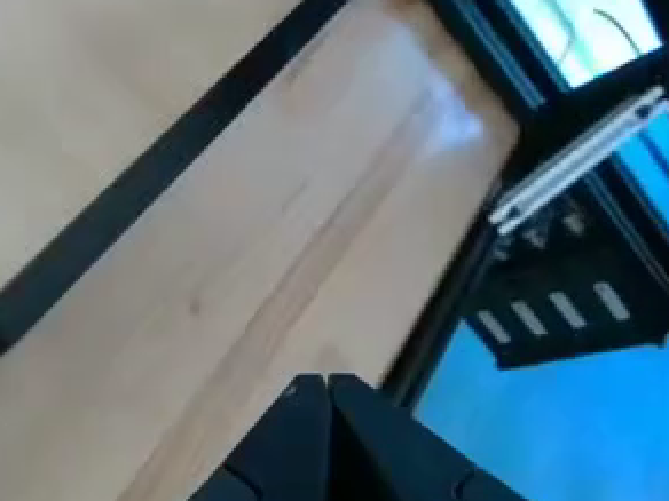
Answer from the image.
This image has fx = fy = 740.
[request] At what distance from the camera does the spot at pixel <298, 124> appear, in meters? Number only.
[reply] 0.492
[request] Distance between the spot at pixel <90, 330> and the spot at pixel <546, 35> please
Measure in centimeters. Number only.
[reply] 51.5
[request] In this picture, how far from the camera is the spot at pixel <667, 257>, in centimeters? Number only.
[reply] 72.4
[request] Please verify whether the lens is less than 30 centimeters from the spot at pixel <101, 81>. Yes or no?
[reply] Yes.
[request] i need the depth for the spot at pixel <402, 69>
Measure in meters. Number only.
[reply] 0.580
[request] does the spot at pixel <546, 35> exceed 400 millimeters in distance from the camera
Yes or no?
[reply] Yes.
